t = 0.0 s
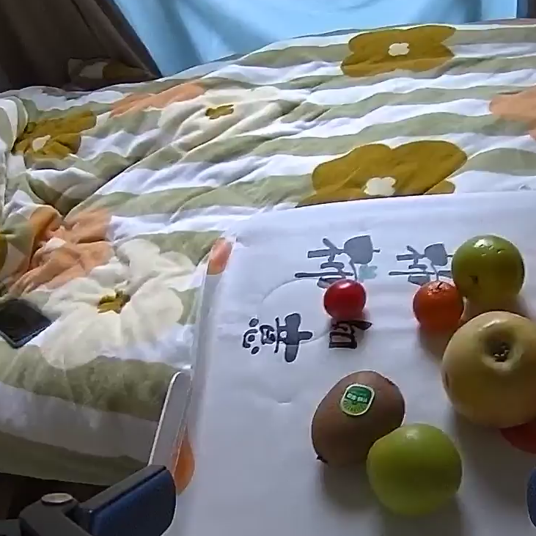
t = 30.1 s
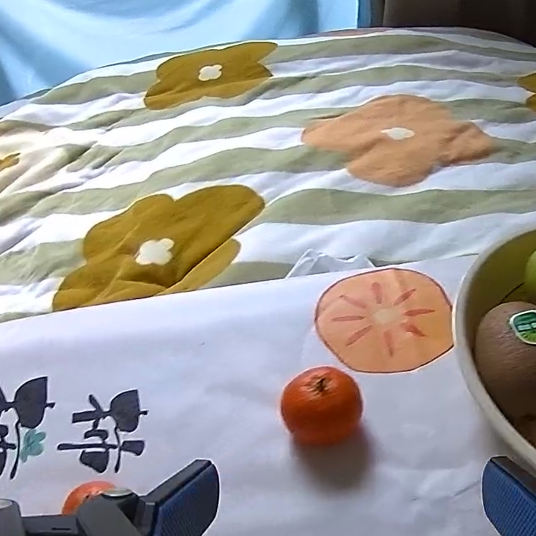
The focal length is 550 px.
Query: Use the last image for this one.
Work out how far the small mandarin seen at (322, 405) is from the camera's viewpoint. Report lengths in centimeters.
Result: 25.1
